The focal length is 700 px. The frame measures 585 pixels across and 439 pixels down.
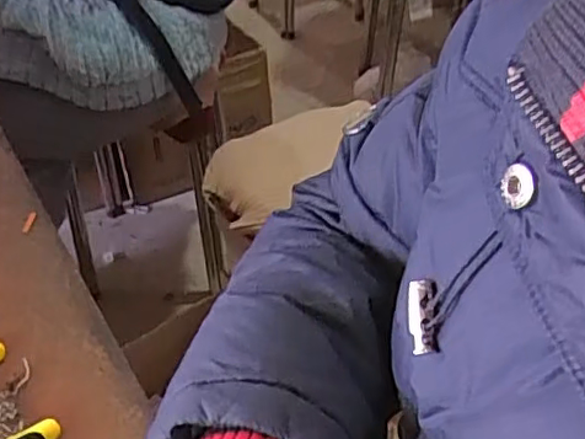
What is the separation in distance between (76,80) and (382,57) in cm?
105.4

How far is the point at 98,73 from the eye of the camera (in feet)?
3.180

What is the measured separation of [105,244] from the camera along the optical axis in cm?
160.4

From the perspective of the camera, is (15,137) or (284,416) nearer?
(284,416)

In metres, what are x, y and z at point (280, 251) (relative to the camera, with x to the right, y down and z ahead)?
(-0.006, 0.016, 0.345)

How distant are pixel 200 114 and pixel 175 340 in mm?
398

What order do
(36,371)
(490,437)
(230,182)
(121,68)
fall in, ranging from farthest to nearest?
(230,182)
(121,68)
(36,371)
(490,437)

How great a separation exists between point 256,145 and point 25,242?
62.4 cm

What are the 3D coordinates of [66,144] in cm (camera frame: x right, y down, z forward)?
(-35.5, -11.7, 109.4)

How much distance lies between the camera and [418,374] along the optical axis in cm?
23.9

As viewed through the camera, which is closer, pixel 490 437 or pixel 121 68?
pixel 490 437

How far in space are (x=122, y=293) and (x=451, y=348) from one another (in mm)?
1305

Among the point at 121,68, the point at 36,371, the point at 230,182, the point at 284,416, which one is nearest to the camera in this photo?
the point at 284,416

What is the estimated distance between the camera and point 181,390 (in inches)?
10.23

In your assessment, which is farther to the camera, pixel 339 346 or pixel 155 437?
pixel 339 346

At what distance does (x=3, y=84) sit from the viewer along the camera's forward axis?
3.237ft

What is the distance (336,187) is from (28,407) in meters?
0.230

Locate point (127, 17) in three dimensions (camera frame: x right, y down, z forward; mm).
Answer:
(-230, -277, 983)

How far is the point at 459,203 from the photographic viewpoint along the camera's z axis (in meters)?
0.232

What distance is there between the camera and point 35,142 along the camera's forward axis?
107.9 cm

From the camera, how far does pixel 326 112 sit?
46.53 inches

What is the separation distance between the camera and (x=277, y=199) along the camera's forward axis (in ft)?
4.005

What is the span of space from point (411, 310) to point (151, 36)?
2.832 feet
